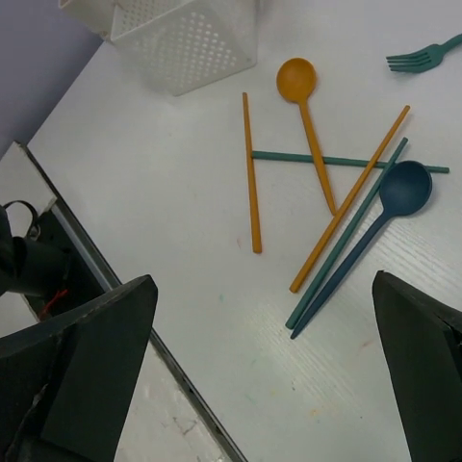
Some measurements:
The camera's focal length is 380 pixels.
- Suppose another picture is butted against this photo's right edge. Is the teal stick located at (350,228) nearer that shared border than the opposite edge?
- yes
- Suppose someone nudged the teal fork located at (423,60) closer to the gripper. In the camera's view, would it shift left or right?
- left
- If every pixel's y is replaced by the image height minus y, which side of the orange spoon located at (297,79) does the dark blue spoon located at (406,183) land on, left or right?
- right
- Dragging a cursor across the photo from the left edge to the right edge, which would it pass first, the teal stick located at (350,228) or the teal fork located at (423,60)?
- the teal stick
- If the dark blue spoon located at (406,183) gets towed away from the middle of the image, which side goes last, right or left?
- left
